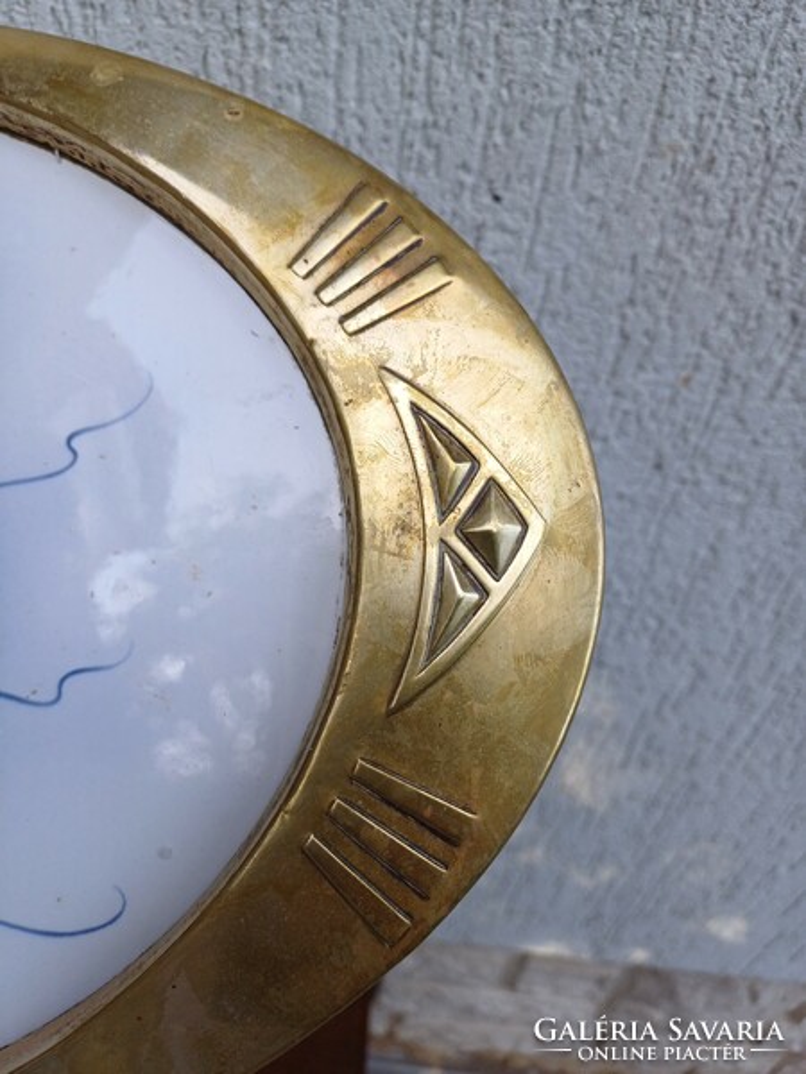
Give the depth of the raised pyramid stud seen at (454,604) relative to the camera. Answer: Around 384 mm.
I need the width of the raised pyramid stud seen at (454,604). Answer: Around 10 mm.
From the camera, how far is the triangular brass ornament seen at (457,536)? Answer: Around 384 mm.
